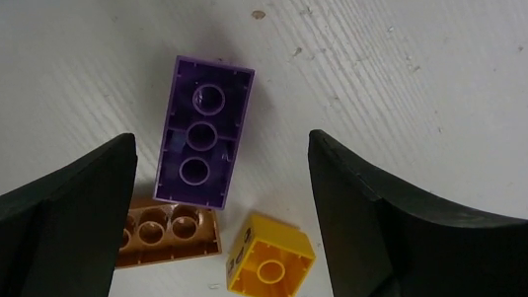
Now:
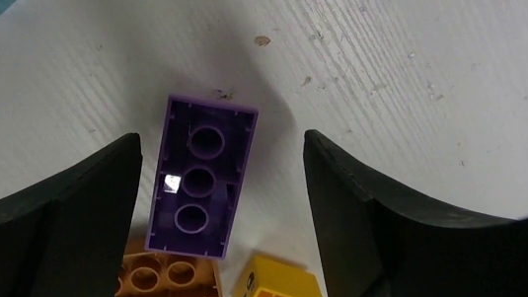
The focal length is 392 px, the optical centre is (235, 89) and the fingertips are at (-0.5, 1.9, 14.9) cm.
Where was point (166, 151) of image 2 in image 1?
[173, 107]
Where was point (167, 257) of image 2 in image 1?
[171, 210]
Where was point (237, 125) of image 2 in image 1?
[236, 86]
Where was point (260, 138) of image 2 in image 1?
[256, 105]
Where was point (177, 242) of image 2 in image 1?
[181, 193]
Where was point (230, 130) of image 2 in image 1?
[230, 91]
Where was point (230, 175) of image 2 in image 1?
[229, 133]
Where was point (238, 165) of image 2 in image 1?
[236, 121]
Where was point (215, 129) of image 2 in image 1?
[217, 87]
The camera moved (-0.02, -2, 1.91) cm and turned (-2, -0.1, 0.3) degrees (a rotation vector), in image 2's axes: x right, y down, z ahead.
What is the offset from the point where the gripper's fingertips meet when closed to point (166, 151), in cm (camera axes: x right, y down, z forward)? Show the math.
In image 1: (173, 107)
Lens distortion: small
With the camera's turn undone = (173, 107) rotated by (2, 0.1, -0.3) degrees = (174, 94)
Shift in y = 94 − 151 = -57 px
Pixels from centre = 94 − 89 = 5 px
Depth = (focal length × move down − pixels from centre × move ahead) ÷ shift = (392 × (-2) − 5 × 1.91) ÷ (-57) = (-784 − 9.55) ÷ (-57) = -793.55 ÷ (-57) = 13.9 cm
Right of the camera = (x − centre x) × depth ÷ focal length = (166 − 235) × 13.9 ÷ 392 = -2.4 cm
Down from the camera = (y − centre y) × depth ÷ focal length = (151 − 89) × 13.9 ÷ 392 = 2.2 cm
From the fingertips = (right, down, depth) − fingertips = (-2.4, 2.2, 13.9) − (-0.5, 1.9, 14.9) = (-1.9, 0.3, -1.0) cm
Would closing now pinch that exact spot? yes
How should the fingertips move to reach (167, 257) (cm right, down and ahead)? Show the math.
In image 1: (171, 210)
Lens distortion: small
With the camera's turn undone = (171, 210) rotated by (2, 0.1, -0.3) degrees = (173, 195)
Shift in y = 195 − 257 = -62 px
Pixels from centre = 195 − 89 = 106 px
Depth = (focal length × move down − pixels from centre × move ahead) ÷ shift = (392 × (-2) − 106 × 1.91) ÷ (-62) = (-784 − 202.46) ÷ (-62) = -986.46 ÷ (-62) = 15.9 cm
Right of the camera = (x − centre x) × depth ÷ focal length = (167 − 235) × 15.9 ÷ 392 = -2.8 cm
Down from the camera = (y − centre y) × depth ÷ focal length = (257 − 89) × 15.9 ÷ 392 = 6.8 cm
From the fingertips = (right, down, depth) − fingertips = (-2.8, 6.8, 15.9) − (-0.5, 1.9, 14.9) = (-2.3, 4.9, 1.0) cm
Would closing now pinch that exact spot? no
